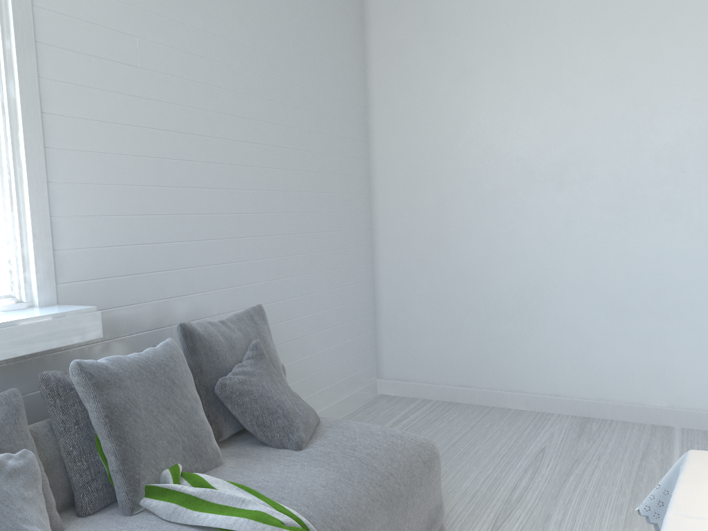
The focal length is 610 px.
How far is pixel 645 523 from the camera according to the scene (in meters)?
3.00

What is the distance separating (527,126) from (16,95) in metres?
3.43

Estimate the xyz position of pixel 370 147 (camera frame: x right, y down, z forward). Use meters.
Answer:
(0.14, -1.10, 5.25)

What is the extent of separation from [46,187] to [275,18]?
2.13m

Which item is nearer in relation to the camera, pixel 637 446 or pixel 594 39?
pixel 637 446

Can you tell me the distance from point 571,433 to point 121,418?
316cm

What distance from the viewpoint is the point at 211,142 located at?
3.55m

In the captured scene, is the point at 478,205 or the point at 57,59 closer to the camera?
the point at 57,59

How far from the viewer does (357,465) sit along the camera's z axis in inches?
102

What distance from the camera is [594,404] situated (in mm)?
4549

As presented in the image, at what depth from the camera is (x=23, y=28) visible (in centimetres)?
254

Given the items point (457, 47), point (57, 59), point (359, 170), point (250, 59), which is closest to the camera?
point (57, 59)

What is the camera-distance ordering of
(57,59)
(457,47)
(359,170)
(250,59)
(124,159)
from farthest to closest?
(359,170) → (457,47) → (250,59) → (124,159) → (57,59)

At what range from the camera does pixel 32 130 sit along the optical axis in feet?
8.46

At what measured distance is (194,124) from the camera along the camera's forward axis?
11.3 feet

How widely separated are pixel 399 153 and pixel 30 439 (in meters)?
3.72

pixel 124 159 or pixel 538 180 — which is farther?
pixel 538 180

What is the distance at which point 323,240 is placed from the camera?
4651 millimetres

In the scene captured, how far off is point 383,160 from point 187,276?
2374 millimetres

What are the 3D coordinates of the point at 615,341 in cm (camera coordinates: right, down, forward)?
(190, 47, 446)

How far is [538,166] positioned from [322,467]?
3021mm

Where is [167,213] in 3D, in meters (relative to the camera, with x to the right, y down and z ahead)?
(-0.99, -0.34, 3.26)

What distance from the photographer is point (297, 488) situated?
2.35 metres
